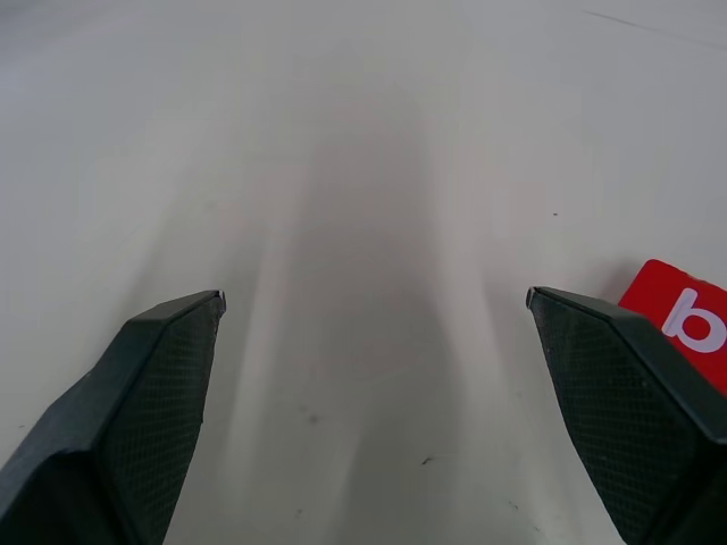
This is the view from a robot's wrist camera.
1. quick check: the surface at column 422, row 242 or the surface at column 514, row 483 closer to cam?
the surface at column 514, row 483
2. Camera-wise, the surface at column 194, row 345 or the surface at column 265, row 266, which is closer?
the surface at column 194, row 345
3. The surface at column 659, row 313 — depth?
114mm
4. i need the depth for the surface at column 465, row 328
125mm
